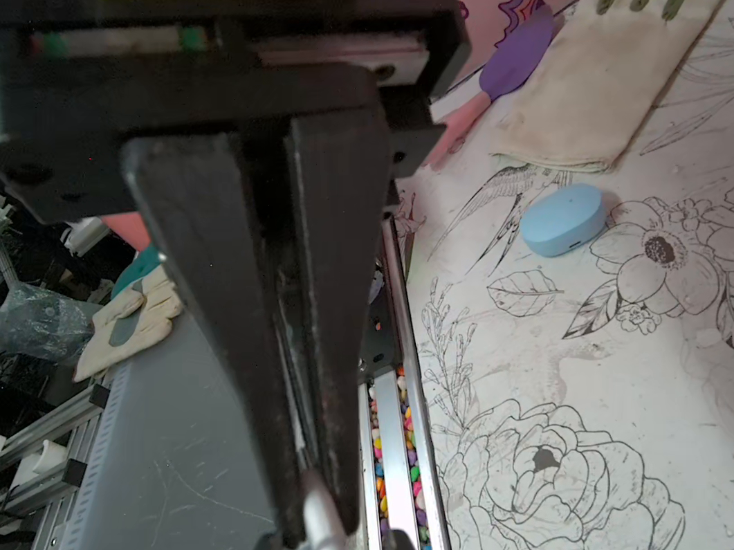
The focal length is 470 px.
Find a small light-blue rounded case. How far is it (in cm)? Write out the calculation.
Position in the image: (566, 217)
Opposite edges: (550, 194), (578, 245)
Span in the image = √((578 − 550)² + (245 − 194)²) = 58 px
Actual span ≈ 4.3 cm
Depth = focal length × actual span ÷ span in the image = 470 × 4.3 ÷ 58 = 34.8 cm
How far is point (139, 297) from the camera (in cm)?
75.9
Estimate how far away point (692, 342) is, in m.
0.274
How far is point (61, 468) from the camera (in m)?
0.637
